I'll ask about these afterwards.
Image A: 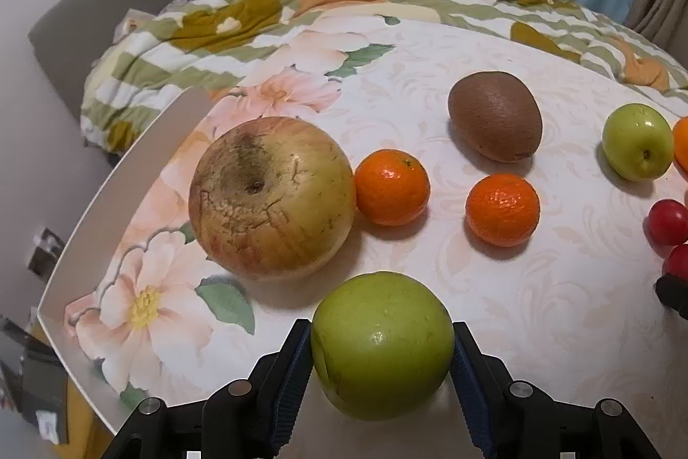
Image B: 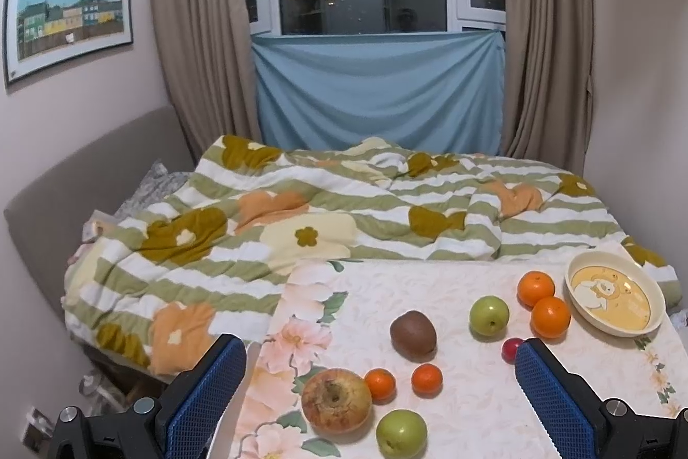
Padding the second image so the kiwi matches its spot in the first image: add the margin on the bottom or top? Bottom.
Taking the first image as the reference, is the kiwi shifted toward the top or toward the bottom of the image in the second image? Toward the bottom.
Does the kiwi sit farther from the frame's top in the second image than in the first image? Yes.
